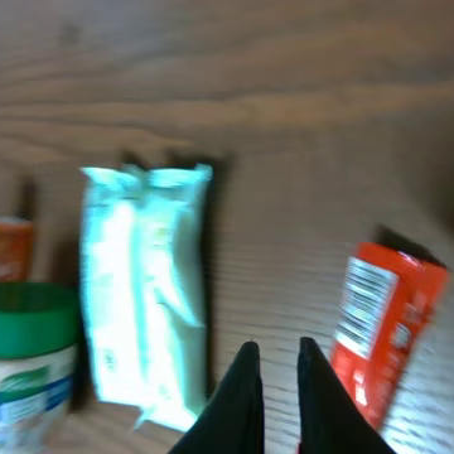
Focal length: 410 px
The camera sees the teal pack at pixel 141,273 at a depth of 18.8 cm.
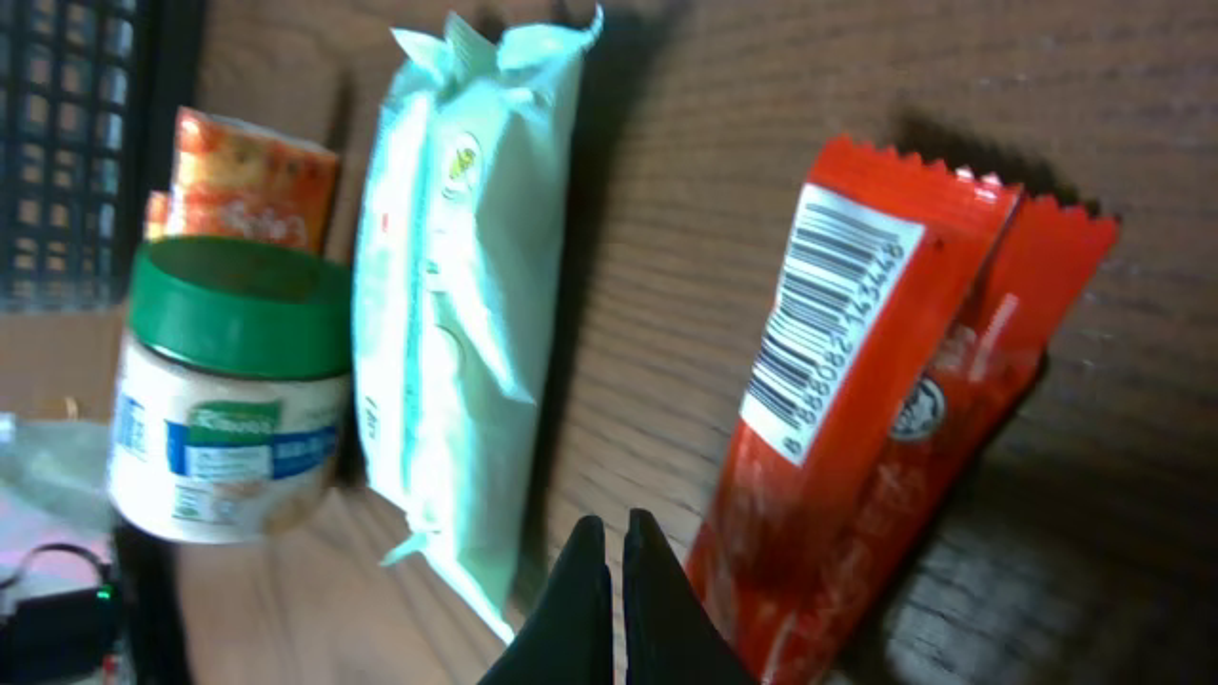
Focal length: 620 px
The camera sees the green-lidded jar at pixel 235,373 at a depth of 17.2 cm.
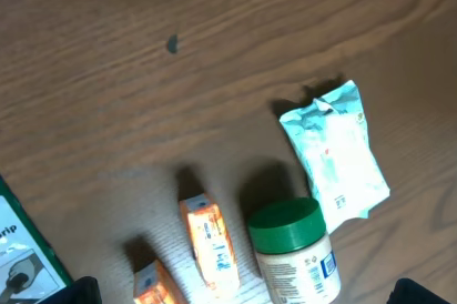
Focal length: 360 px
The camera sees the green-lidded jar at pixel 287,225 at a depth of 28.7 cm.
